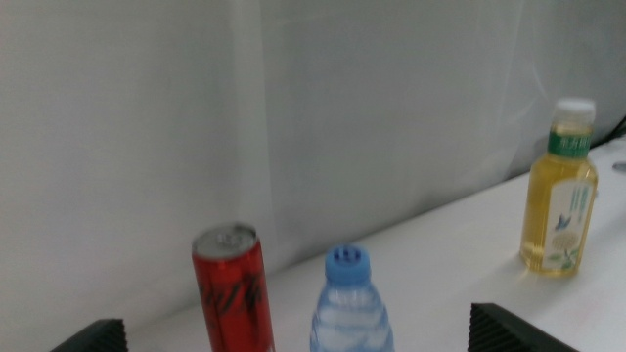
distance camera to the surface at (x=370, y=116) = 529 mm
the surface at (x=401, y=215) distance from lens = 639 mm
the surface at (x=401, y=215) → the surface at (x=60, y=255) length = 426 mm
